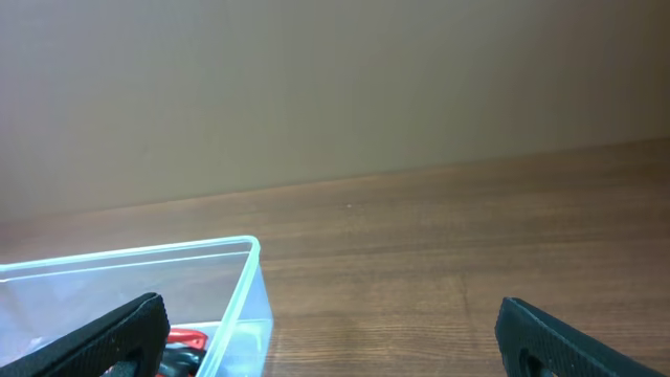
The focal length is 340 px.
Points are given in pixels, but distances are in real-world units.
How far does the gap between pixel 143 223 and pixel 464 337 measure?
0.57 meters

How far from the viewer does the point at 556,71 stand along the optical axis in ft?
1.73

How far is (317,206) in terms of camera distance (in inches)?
22.02

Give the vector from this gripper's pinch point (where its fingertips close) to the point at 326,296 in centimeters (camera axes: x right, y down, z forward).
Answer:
(-0.6, 8.4, 27.4)

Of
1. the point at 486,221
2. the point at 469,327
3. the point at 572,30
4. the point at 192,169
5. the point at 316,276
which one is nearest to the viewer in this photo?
the point at 469,327

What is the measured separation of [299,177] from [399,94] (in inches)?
9.37

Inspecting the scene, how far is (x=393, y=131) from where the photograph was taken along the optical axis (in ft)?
1.96

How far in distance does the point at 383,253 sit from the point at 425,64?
31.6cm

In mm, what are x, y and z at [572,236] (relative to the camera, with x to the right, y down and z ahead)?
(274, 56, 384)

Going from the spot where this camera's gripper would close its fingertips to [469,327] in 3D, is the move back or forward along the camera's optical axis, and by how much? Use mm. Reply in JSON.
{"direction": "forward", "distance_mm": 207}

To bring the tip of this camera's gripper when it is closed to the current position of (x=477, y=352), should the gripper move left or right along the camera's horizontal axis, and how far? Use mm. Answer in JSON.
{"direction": "right", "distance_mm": 121}

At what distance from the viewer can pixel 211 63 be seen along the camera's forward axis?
1.888ft

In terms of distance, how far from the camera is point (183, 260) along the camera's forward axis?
32.8 centimetres

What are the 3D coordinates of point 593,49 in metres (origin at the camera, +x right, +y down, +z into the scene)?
(0.395, -0.208, 0.508)

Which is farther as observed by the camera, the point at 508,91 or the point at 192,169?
the point at 192,169

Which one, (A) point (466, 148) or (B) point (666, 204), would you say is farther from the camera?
(A) point (466, 148)

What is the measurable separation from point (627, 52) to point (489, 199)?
1.021 ft

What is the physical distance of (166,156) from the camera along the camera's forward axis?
665mm

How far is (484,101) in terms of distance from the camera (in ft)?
1.83

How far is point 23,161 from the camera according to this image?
0.71 m

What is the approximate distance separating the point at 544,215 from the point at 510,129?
7.94 inches

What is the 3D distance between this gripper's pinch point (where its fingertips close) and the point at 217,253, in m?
0.25

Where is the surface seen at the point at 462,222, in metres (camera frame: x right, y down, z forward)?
(0.171, 0.046, 0.446)

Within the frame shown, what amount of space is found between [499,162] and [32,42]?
84.1 cm

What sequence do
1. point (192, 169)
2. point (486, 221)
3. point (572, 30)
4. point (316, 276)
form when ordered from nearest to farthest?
point (316, 276)
point (486, 221)
point (572, 30)
point (192, 169)

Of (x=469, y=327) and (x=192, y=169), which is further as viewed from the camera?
(x=192, y=169)

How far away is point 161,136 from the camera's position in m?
0.65
